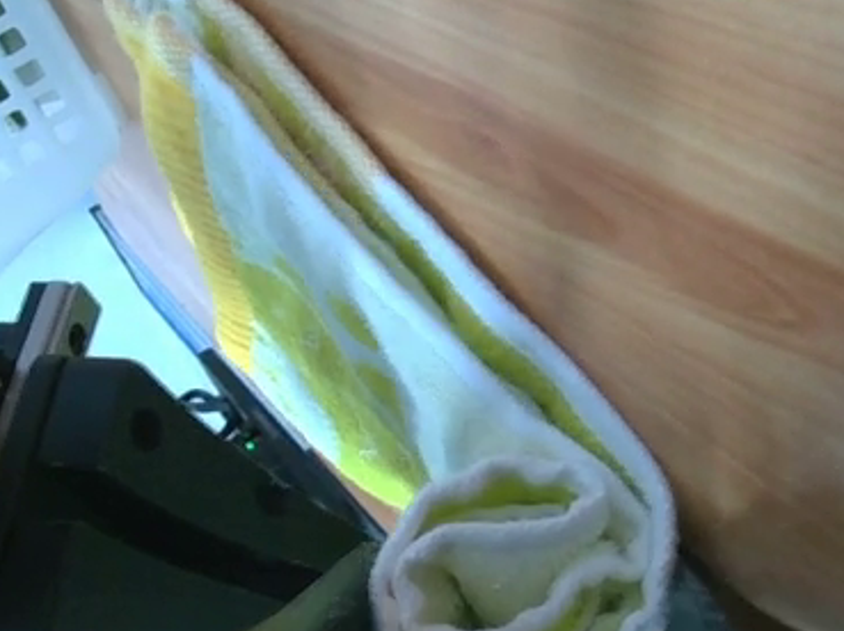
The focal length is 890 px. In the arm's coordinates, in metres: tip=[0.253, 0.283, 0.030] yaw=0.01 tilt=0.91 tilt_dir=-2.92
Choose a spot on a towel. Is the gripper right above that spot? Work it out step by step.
Towel: pixel (524, 563)
Where the gripper would land: (608, 506)
Error right in the picture ~ 0.006 m (as if seen from straight overhead; perspective puts the point's pixel left of the landing spot)
Error up in the picture ~ 0.020 m (as if seen from straight overhead; perspective puts the point's pixel below the landing spot)
Picture right, in the arm's axes = (cos(yaw), sin(yaw)) = (cos(0.01), sin(0.01)) = (1.000, 0.010)
Picture up, in the arm's axes = (-sin(yaw), cos(yaw)) = (-0.010, 1.000)
Move = error right * picture right + error up * picture up = 0.006 * (1.000, 0.010) + 0.020 * (-0.010, 1.000) = (0.006, 0.020) m
New position = tip + move = (0.253, 0.283) + (0.006, 0.020) = (0.259, 0.303) m
Length of the move = sqrt(0.006**2 + 0.020**2) = 0.021 m
Lined up (within 0.02 m)? 0.021 >= 0.02, so no
